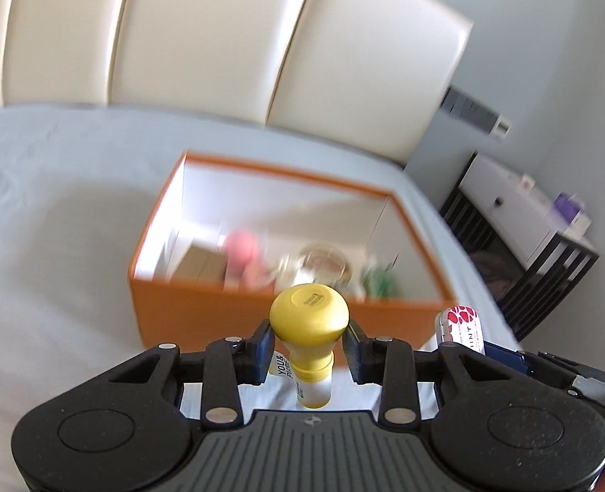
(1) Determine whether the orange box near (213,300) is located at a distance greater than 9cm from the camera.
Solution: Yes.
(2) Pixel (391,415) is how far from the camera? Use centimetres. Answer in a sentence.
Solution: I'd say 6.0cm.
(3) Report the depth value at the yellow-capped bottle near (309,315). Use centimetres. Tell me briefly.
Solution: Roughly 12.8cm from the viewpoint.
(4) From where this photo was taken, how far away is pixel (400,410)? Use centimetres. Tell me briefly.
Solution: 6.1cm from the camera.
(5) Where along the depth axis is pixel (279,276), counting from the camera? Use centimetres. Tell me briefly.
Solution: 30.1cm, roughly.
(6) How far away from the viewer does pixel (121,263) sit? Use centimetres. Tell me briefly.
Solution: Roughly 32.0cm from the viewpoint.
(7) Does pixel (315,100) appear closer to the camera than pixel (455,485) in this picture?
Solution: No.
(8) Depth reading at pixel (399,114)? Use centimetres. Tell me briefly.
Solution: Roughly 77.4cm.
